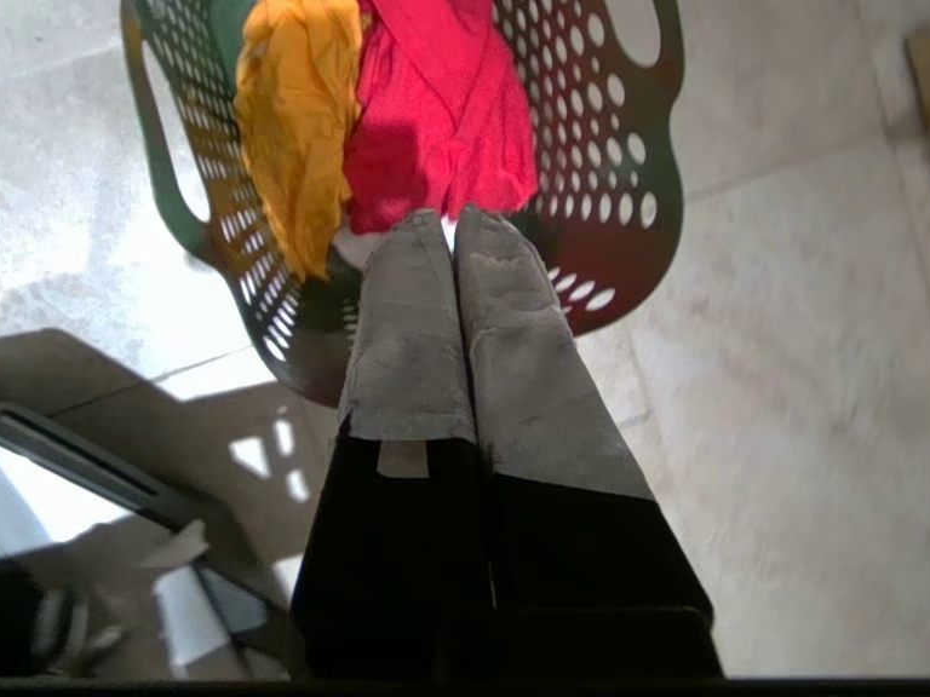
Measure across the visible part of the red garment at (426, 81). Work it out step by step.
Real size ≈ 12.6 cm
Endpoints: (357, 90), (514, 72)
Apparent size = √((514 − 357)² + (90 − 72)²) = 158 px
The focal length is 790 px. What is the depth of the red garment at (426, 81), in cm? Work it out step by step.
Depth = focal length × real size / apparent size = 790 × 12.6 / 158 = 63.0 cm
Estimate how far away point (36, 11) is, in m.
0.713
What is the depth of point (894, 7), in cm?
82.1
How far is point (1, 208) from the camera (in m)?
0.721
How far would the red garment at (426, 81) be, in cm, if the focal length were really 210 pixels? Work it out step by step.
Depth = focal length × real size / apparent size = 210 × 12.6 / 158 = 16.7 cm
